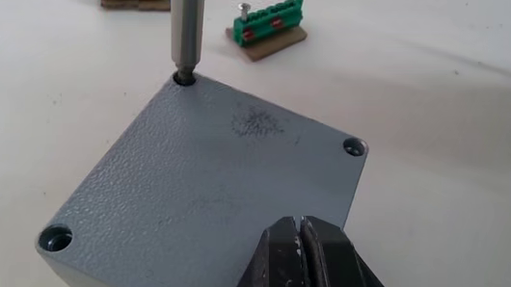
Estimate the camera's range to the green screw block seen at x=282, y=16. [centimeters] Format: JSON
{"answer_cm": 21.9}
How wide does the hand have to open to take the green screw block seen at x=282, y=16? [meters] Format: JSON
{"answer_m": 0.014}
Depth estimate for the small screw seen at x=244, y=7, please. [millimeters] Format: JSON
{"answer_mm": 203}
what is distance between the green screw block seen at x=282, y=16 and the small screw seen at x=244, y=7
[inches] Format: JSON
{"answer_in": 1.1}
